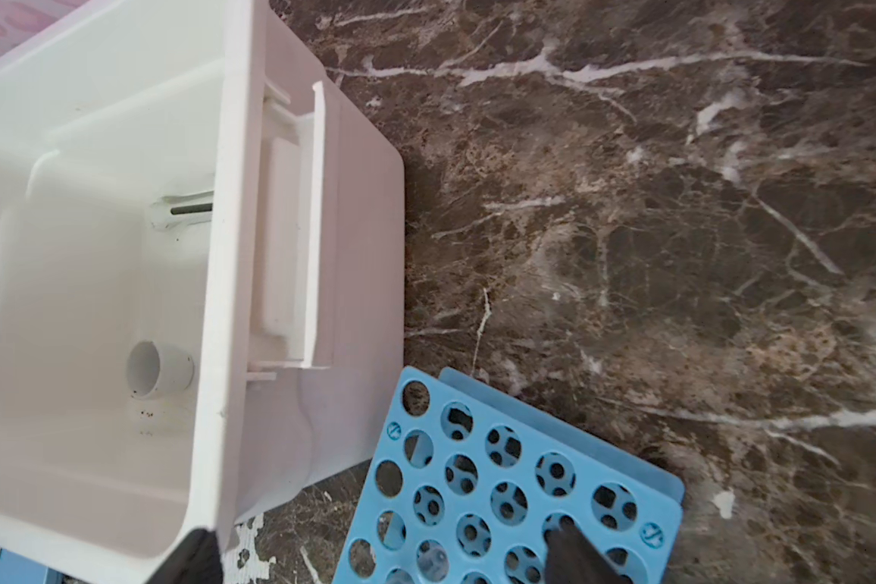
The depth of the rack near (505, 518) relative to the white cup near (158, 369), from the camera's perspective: closer.
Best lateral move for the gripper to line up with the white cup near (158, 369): left.
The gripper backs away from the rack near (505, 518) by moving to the left.
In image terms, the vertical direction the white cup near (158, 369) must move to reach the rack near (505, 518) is down.
